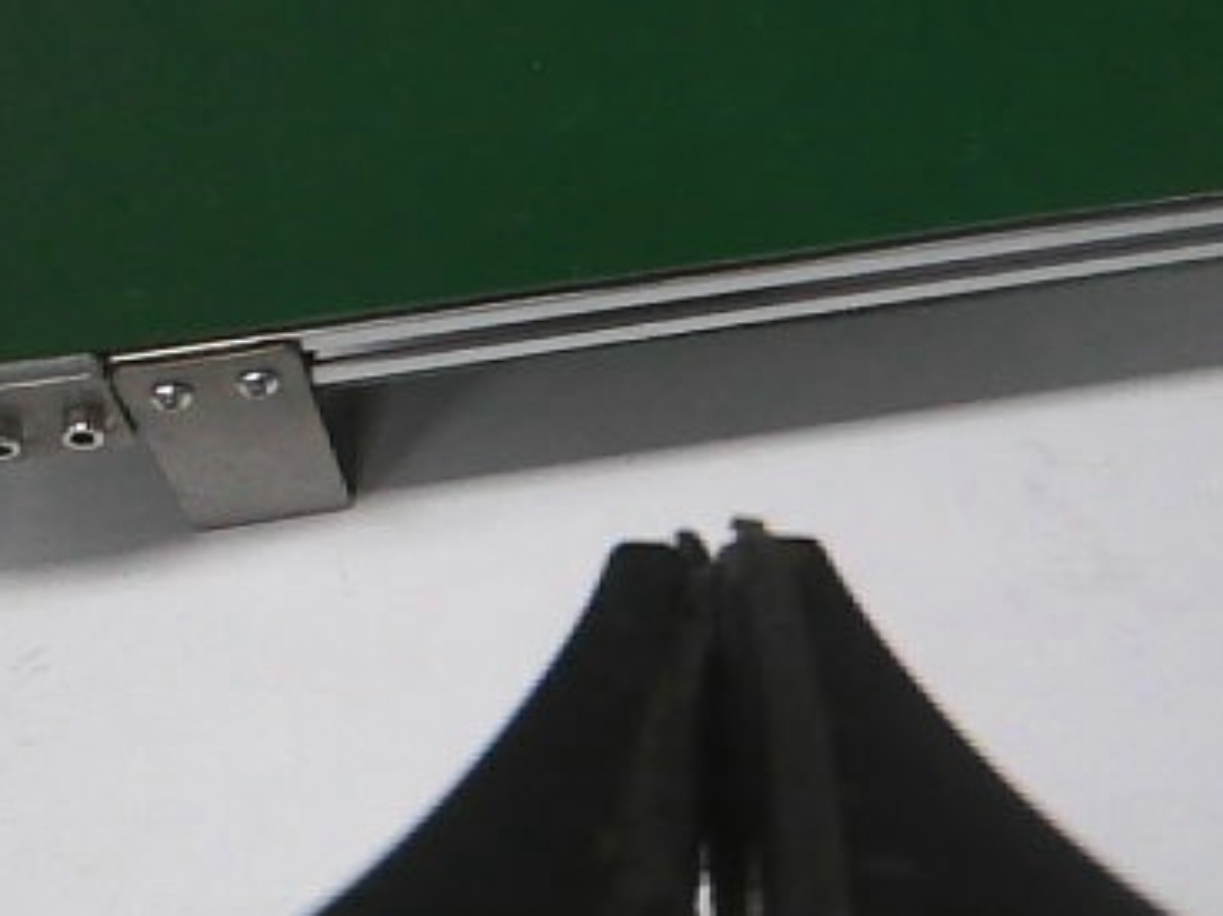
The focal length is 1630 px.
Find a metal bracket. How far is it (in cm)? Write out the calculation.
Position in the image: (231, 428)
Edge pixels: (149, 445), (320, 417)
Apparent span = √((320 - 149)² + (445 - 417)²) = 173 px
Real span ≈ 3.3 cm
Distance = focal length × real span / apparent span = 1630 × 3.3 / 173 = 31.1 cm
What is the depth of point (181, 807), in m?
0.325
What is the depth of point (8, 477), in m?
0.362
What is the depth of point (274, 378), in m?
0.308
